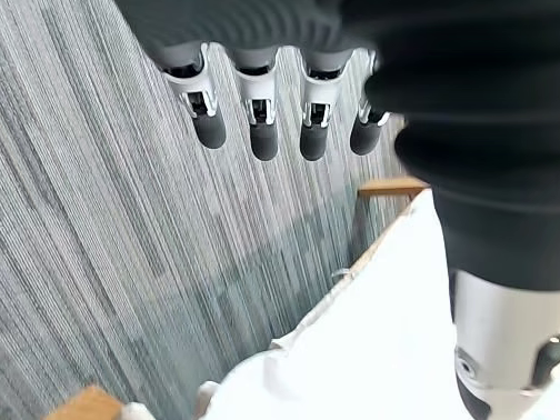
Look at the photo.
Input: From the camera, how far is pixel [201, 196]? Use centimeters. A rough figure will do.
Output: 76 cm.
Input: how far away is pixel [247, 55] from the camera in this shot
Use centimeters. A rough figure will do.
Output: 12 cm.
Input: What distance is there between pixel [53, 236] and pixel [82, 46]? Use centimeters. A rough figure will do.
Output: 30 cm.
Input: how far between pixel [247, 55] and pixel [540, 341]
Use centimeters. A rough figure will do.
Output: 11 cm.
Input: Give the 3D distance separating pixel [485, 416] and pixel [529, 307]. Use centimeters. A rough figure will do.
Output: 4 cm.
Input: Checking: how far is pixel [82, 46] from my camera right now? Use centimeters. A rough figure will do.
Output: 59 cm.
Input: What is the range offset of pixel [485, 416] behind pixel [540, 341]? Use centimeters. A rough figure will do.
Output: 2 cm.
Input: am i right that pixel [529, 307] is further from camera than pixel [53, 236]
(yes/no)
Output: No.
